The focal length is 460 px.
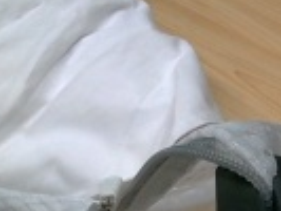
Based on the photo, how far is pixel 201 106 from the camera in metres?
0.293

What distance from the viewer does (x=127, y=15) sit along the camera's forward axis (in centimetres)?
34.7

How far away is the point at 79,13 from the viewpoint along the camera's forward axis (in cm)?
33.3

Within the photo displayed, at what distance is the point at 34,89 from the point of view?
315 millimetres

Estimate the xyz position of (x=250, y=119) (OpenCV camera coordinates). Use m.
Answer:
(0.086, 0.010, 0.352)

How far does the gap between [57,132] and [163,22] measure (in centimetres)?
18.1

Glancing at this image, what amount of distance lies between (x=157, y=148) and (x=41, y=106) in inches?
3.34

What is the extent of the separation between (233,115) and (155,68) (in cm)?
7.7

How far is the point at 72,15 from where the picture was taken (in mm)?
332

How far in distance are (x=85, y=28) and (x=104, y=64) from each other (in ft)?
0.105

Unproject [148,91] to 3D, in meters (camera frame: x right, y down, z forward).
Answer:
(0.007, -0.008, 0.304)

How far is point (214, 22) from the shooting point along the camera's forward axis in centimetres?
43.1

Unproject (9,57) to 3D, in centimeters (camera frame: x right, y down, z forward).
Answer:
(-8.2, -2.9, 32.0)

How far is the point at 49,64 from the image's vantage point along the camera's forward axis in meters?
0.320

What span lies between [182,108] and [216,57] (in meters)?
0.122

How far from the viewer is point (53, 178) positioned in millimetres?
293

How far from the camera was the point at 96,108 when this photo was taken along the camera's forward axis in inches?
11.99
